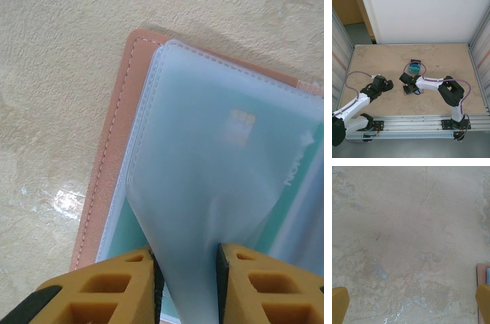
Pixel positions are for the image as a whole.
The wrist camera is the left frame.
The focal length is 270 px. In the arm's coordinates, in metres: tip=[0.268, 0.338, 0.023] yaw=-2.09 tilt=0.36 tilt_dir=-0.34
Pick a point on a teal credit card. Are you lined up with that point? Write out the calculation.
Teal credit card: pixel (308, 165)
Going straight down, the gripper lands at: (190, 256)
Gap right in the image ≈ 0.040 m
Gap up in the image ≈ 0.032 m
Image right, in the arm's axes = (cos(yaw), sin(yaw)) = (cos(-2.09), sin(-2.09)) = (-0.496, -0.868)
Image up, in the arm's axes = (-sin(yaw), cos(yaw)) = (0.868, -0.496)
Move = gap right × image right + gap up × image up = 0.040 × (-0.496, -0.868) + 0.032 × (0.868, -0.496) = (0.008, -0.051) m
Goal = tip + move = (0.268, 0.338) + (0.008, -0.051) = (0.276, 0.287) m
Distance to move = √(0.008² + (-0.051)²) = 0.052 m
Lined up (within 0.02 m)? 0.052 ≥ 0.02, so no
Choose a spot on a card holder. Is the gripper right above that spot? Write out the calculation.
Card holder: pixel (113, 141)
Going straight down, the gripper lands at: (190, 256)
Gap right in the image ≈ -0.030 m
Gap up in the image ≈ 0.040 m
Image right, in the arm's axes = (cos(yaw), sin(yaw)) = (cos(-2.09), sin(-2.09)) = (-0.496, -0.868)
Image up, in the arm's axes = (-sin(yaw), cos(yaw)) = (0.868, -0.496)
Move = gap right × image right + gap up × image up = -0.030 × (-0.496, -0.868) + 0.040 × (0.868, -0.496) = (0.050, 0.006) m
Goal = tip + move = (0.268, 0.338) + (0.050, 0.006) = (0.318, 0.344) m
Distance to move = √(0.050² + 0.006²) = 0.050 m
Lined up (within 0.02 m)? 0.050 ≥ 0.02, so no
